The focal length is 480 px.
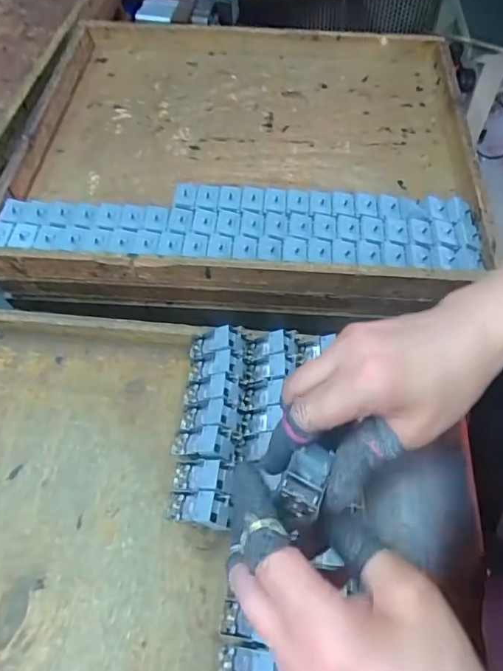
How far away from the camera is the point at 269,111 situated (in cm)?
57.5

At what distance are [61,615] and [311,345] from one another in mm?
293

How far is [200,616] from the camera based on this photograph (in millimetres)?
403

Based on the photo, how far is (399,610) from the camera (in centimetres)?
22.3

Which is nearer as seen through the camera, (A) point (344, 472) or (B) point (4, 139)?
(A) point (344, 472)

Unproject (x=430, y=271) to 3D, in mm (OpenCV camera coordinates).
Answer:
(164, -59, 429)

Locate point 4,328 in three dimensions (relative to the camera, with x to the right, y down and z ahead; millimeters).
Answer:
(-232, -9, 473)

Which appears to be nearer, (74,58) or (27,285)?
(27,285)

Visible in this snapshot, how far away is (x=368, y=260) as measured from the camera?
44.1 centimetres

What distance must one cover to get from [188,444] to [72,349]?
0.502 feet

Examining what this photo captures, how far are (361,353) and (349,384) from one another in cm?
1.8

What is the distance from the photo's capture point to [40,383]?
467 millimetres

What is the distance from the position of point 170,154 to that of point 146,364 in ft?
0.794

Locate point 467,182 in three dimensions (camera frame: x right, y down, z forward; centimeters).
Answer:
(23.7, -16.7, 50.3)

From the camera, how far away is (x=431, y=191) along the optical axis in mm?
510

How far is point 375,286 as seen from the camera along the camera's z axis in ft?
1.460

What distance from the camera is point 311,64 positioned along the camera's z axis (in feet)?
2.010

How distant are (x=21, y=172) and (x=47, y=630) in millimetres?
417

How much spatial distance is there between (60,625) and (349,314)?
353mm

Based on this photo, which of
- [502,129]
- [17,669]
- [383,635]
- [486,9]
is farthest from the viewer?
[502,129]

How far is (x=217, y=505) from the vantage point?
1.268 ft

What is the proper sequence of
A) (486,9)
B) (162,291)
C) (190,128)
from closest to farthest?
(162,291) < (190,128) < (486,9)
